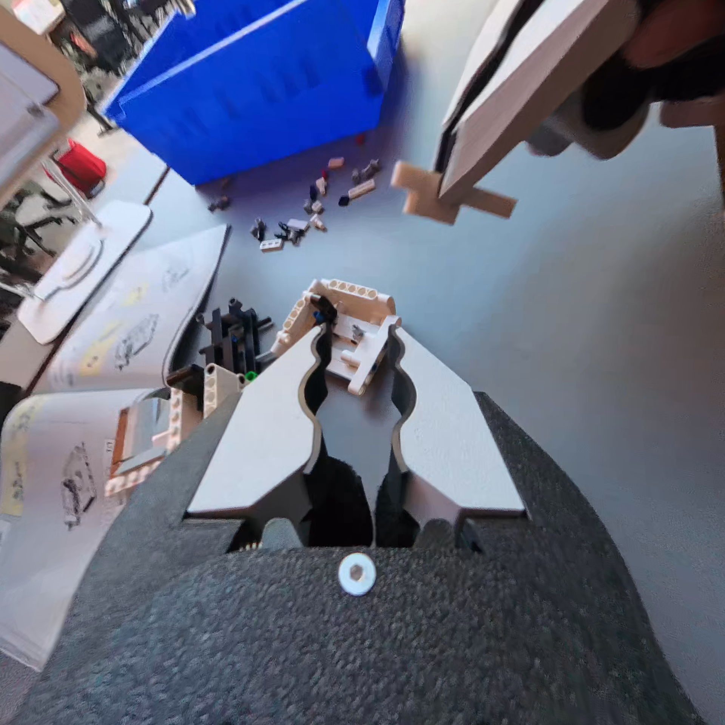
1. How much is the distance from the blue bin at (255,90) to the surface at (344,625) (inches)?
I'd say 15.1 in.
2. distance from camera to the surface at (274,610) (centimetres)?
4.6 cm, roughly.
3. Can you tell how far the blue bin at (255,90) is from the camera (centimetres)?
27.8 cm.
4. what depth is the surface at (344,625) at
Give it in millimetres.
Close to 44 mm.
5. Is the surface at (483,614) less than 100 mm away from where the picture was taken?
yes
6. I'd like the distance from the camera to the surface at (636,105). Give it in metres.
Somewhere near 0.105 m.
